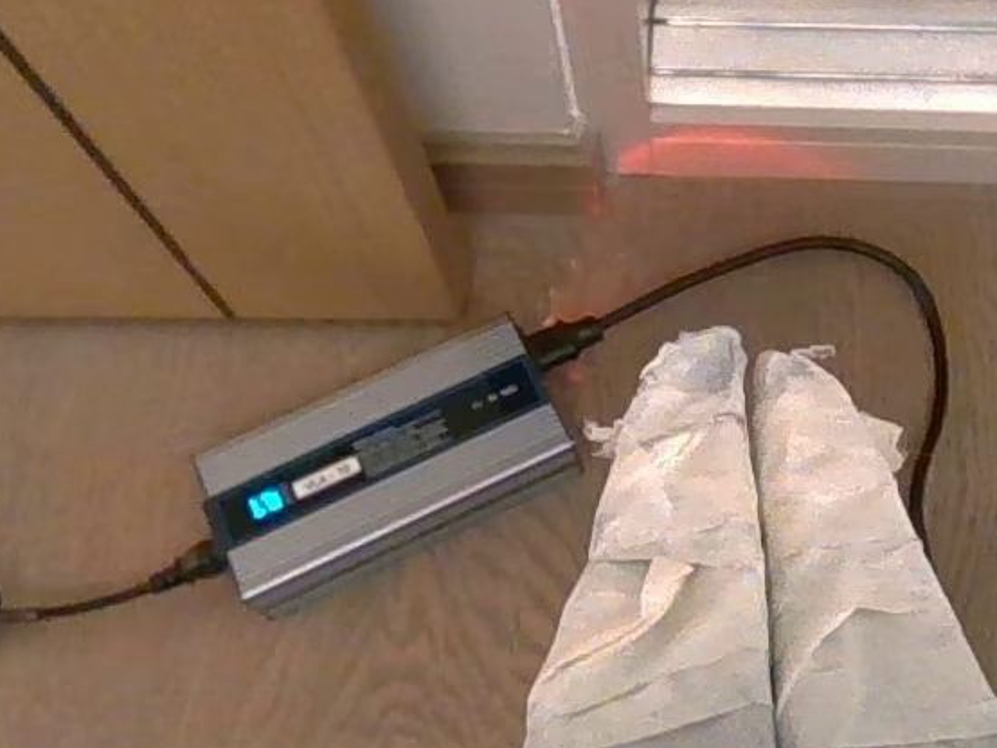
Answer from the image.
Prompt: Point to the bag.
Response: Bag not visible.

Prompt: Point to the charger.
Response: [389, 455]

